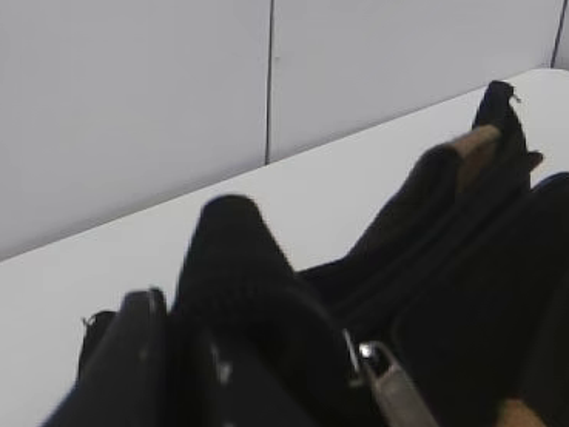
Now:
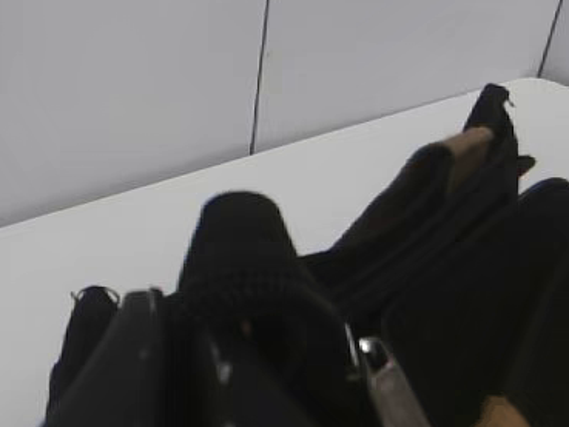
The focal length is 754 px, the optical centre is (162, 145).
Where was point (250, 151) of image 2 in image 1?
[265, 161]
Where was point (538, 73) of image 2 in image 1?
[551, 63]
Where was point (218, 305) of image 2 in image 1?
on the gripper
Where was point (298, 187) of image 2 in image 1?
[314, 194]
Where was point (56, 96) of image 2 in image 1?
[66, 119]
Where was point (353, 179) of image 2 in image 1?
[369, 183]
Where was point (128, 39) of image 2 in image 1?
[135, 58]
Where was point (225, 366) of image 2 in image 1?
on the gripper
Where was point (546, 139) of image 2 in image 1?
[562, 130]
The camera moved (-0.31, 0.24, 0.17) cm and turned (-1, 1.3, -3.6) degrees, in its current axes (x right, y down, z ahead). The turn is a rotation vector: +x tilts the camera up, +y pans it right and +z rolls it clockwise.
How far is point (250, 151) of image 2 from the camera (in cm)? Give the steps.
In image 1: (265, 161)
Lens distortion: small
Without the rotation = (265, 161) rotated by (1, -1.3, 3.6) degrees = (247, 154)
Disparity in x = 247 − 250 = -3 px, too small to triangulate
Estimated depth ≈ 62.9 cm
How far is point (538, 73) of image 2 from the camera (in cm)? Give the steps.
In image 1: (551, 63)
Lens distortion: small
Without the rotation = (551, 63) rotated by (1, -1.3, 3.6) degrees = (535, 75)
Disparity in x = 535 − 538 = -3 px, too small to triangulate
Estimated depth ≈ 79.4 cm
